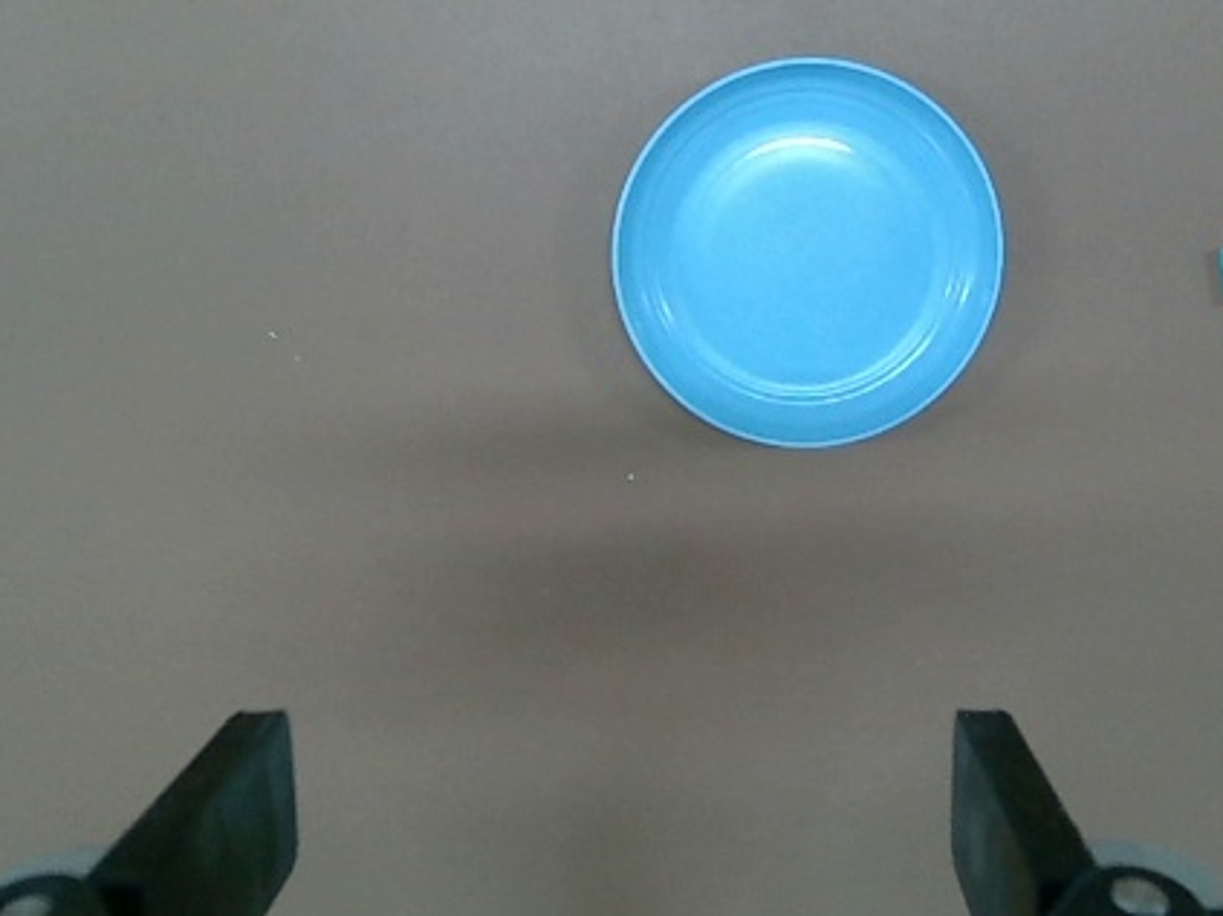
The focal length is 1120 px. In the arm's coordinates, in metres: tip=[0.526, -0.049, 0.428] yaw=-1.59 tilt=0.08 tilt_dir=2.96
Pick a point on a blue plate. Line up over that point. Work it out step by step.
Blue plate: pixel (805, 252)
Going straight down, the gripper lands at: (688, 294)
Offset right in the picture ≈ 0.061 m
Offset up in the picture ≈ 0.020 m
Picture right, in the arm's axes = (cos(yaw), sin(yaw)) = (cos(-1.59), sin(-1.59)) = (-0.019, -1.000)
Picture up, in the arm's axes = (-sin(yaw), cos(yaw)) = (1.000, -0.019)
Move = offset right × picture right + offset up × picture up = 0.061 × (-0.019, -1.000) + 0.020 × (1.000, -0.019) = (0.019, -0.061) m
Goal = tip + move = (0.526, -0.049) + (0.019, -0.061) = (0.545, -0.110) m
Length of the move = √(0.019² + (-0.061)²) = 0.064 m
Lined up before moving (within 0.02 m)? 0.064 ≥ 0.02, so no
